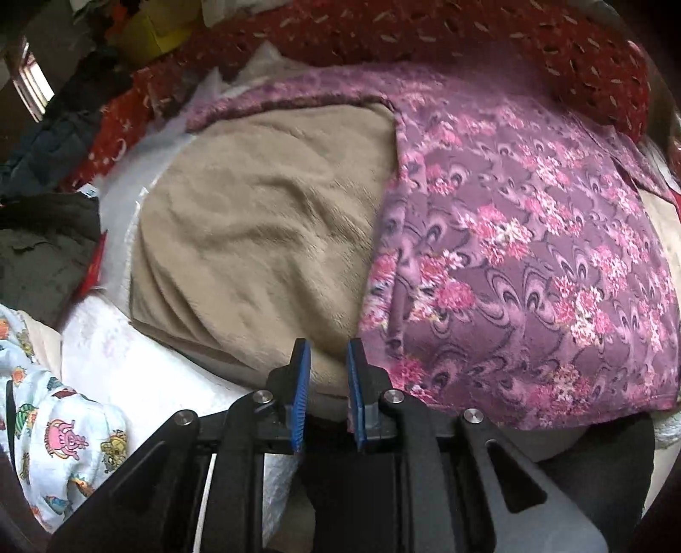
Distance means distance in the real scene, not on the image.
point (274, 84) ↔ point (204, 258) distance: 42.6 centimeters
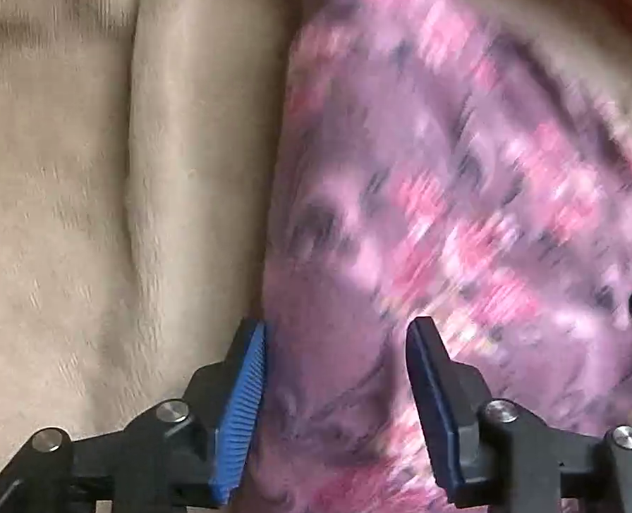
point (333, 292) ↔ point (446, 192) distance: 5.6 centimeters
